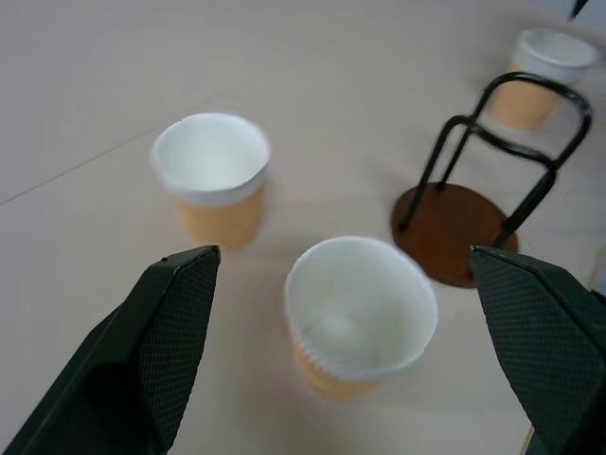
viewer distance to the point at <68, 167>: 33 centimetres
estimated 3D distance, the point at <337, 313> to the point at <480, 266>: 15 centimetres
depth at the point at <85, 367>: 6 centimetres
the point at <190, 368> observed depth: 8 centimetres
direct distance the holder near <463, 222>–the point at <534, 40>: 23 centimetres
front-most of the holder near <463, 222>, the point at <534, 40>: The holder near <463, 222>
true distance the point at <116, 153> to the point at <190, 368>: 32 centimetres
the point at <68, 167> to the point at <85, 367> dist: 33 centimetres
